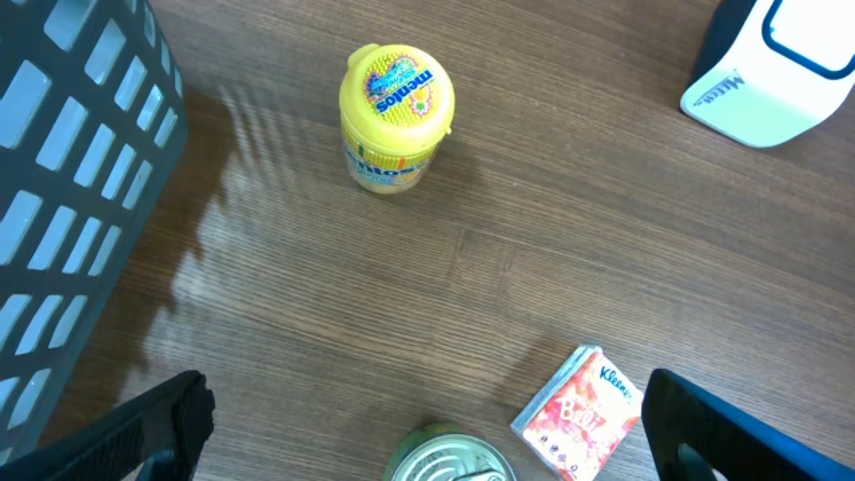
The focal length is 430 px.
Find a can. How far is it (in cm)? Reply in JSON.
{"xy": [396, 94], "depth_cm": 20.5}
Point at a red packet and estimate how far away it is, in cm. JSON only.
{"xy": [575, 422], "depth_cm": 25.5}
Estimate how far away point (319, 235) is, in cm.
28.1
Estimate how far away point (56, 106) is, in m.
0.145
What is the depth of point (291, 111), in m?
0.293
